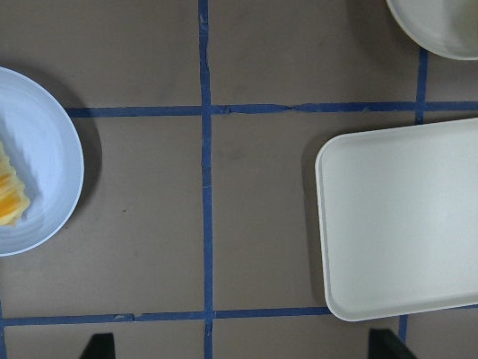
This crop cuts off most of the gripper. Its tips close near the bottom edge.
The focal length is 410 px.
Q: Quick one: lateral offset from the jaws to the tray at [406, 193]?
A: right: 21.5 centimeters
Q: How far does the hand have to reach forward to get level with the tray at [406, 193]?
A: 32.0 centimeters
